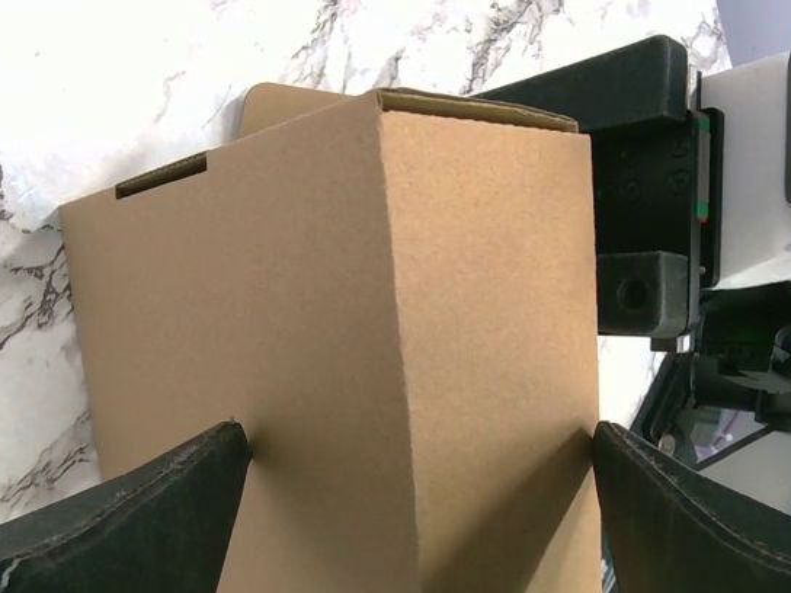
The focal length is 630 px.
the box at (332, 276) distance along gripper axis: 0.7 cm
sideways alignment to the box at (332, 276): 1.5 cm left
